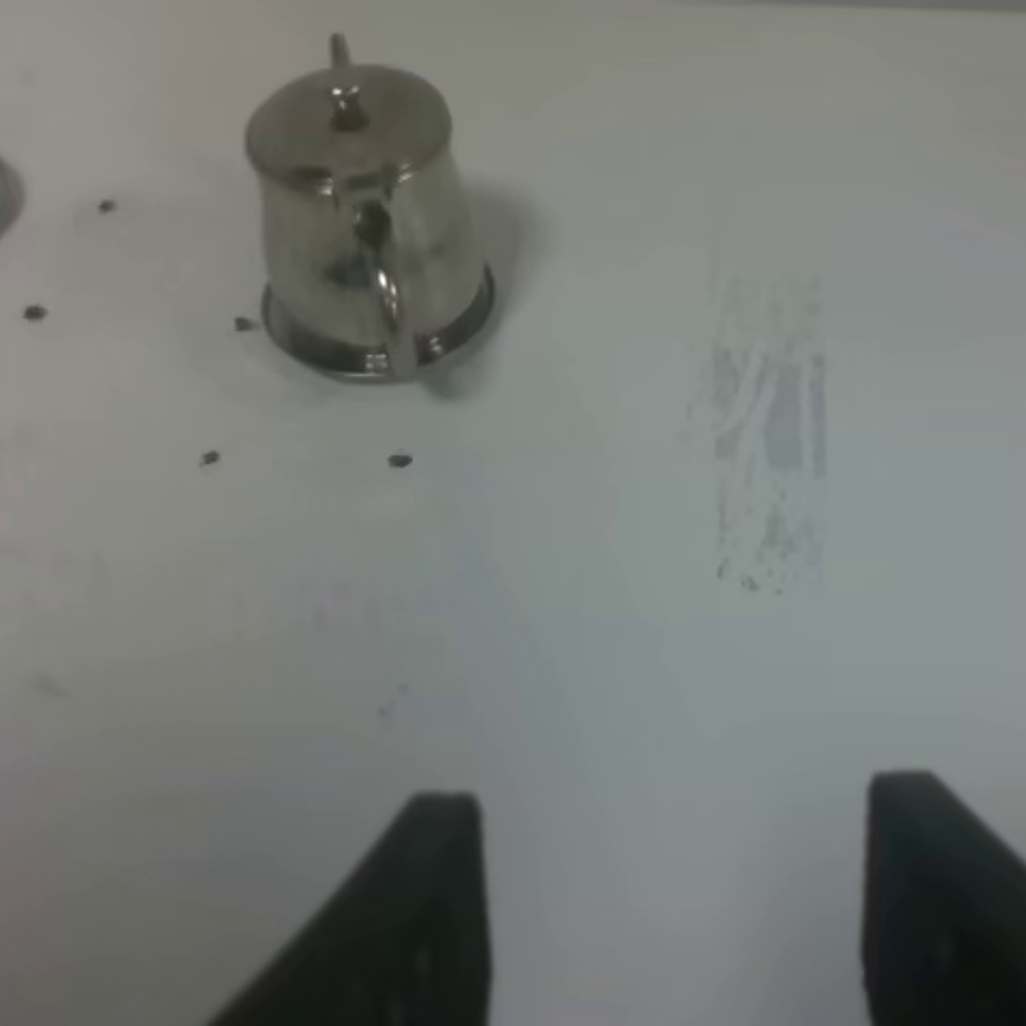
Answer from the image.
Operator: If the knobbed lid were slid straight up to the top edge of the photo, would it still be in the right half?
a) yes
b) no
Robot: b
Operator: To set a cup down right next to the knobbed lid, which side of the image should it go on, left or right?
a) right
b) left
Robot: b
